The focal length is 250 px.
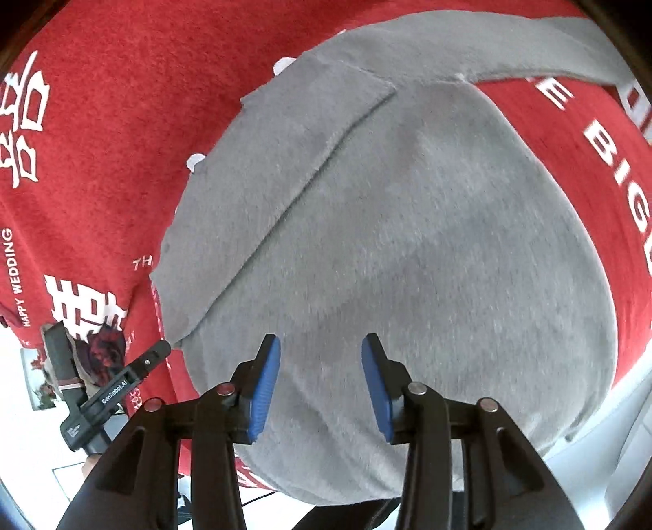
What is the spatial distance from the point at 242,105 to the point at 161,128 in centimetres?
11.2

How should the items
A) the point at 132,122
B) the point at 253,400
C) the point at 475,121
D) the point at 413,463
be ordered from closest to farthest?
the point at 413,463 < the point at 253,400 < the point at 475,121 < the point at 132,122

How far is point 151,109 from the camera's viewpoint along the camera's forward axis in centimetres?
20.2

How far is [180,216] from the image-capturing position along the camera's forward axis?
0.318 meters

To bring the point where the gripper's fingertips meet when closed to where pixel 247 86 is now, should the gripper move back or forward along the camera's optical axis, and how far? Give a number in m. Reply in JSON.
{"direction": "forward", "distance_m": 0.115}

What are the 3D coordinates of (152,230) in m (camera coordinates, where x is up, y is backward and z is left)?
(0.082, -0.385, 0.316)

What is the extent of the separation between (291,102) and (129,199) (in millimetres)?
284

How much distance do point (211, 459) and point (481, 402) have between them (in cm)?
8.4

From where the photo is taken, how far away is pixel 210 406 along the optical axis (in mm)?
66

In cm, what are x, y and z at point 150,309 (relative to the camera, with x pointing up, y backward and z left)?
(-7.7, -46.9, 39.0)

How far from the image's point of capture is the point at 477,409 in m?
0.064

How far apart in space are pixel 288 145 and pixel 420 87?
0.427ft

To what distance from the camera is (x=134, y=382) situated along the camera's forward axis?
7.26 inches

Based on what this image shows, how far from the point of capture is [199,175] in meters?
0.300

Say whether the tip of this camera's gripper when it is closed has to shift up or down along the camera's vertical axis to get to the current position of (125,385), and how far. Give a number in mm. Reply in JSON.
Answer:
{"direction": "down", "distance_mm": 70}

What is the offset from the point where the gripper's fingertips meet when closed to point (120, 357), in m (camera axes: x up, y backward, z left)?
(-0.215, -0.428, 0.622)

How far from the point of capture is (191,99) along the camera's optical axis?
0.726ft

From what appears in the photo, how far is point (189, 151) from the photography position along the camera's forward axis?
29.2 centimetres

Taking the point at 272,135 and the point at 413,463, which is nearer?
the point at 413,463

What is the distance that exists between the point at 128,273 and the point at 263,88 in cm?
43.7

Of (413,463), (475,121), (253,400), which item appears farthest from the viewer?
(475,121)

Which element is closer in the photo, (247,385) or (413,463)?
(413,463)

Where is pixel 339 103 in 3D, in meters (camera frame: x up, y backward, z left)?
(0.150, -0.184, -0.014)

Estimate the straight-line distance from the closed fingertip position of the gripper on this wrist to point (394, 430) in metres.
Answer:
0.068

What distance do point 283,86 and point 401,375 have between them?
29.3 cm

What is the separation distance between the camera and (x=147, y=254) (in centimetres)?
42.4
